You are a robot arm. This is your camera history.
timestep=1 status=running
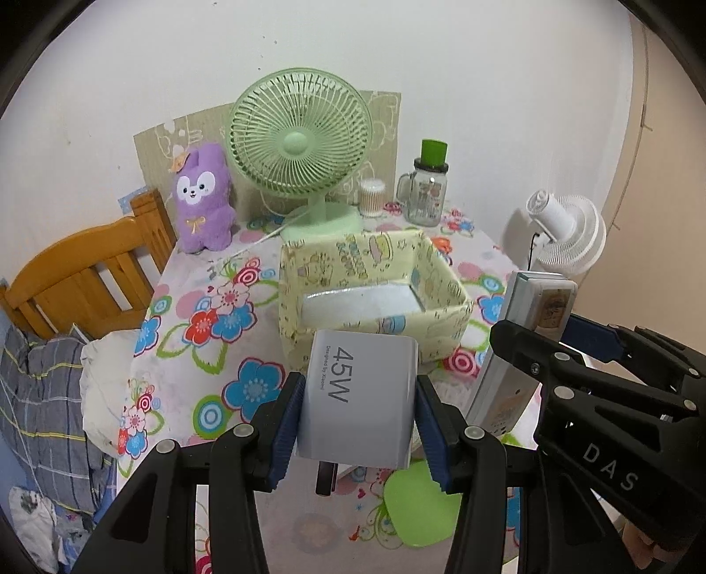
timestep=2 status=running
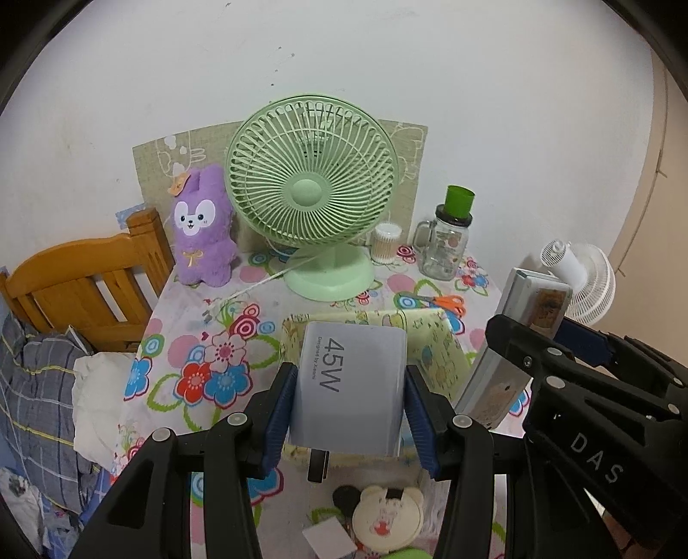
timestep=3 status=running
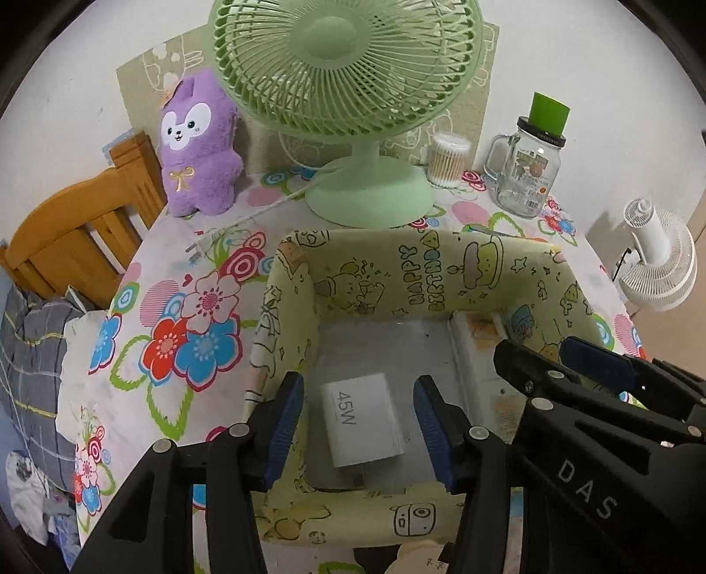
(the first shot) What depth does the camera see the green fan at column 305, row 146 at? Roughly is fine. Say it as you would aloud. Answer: thirty-two centimetres
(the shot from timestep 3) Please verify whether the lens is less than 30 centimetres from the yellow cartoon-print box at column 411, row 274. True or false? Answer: true
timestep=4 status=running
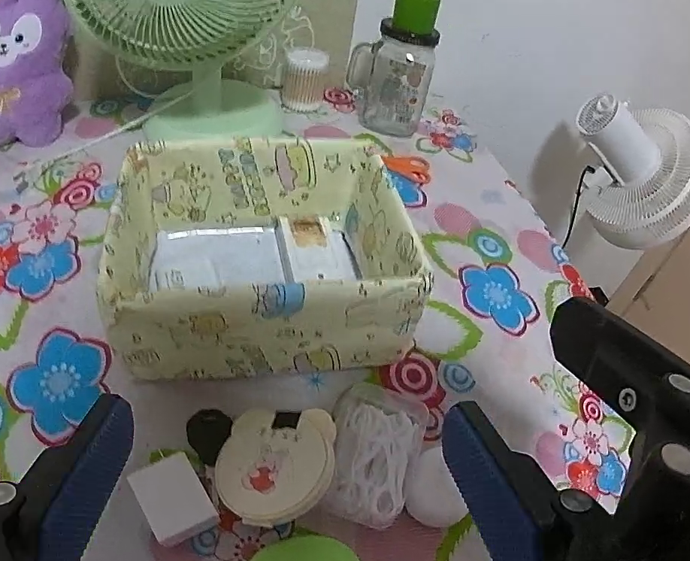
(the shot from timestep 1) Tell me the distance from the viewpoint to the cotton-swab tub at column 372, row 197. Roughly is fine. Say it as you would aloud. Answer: fifty-five centimetres
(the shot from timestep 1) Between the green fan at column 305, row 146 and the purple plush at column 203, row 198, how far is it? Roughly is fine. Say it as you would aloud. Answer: twenty-five centimetres
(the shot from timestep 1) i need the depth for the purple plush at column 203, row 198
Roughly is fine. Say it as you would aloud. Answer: forty-four centimetres
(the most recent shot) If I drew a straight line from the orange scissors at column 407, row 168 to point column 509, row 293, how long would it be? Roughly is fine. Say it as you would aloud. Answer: twenty centimetres
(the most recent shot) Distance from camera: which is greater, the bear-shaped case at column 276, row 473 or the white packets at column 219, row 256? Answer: the white packets
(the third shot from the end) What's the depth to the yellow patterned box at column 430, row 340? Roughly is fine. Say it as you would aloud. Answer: thirty-three centimetres
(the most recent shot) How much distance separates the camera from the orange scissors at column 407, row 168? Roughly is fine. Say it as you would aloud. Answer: fifty-three centimetres
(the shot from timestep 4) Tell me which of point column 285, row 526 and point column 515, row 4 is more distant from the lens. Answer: point column 515, row 4
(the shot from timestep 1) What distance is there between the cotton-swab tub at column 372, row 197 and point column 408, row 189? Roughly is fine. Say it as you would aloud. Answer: eight centimetres
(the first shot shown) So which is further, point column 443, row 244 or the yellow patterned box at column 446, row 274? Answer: point column 443, row 244
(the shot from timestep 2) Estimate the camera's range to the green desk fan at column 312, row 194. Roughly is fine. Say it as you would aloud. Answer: twenty-eight centimetres
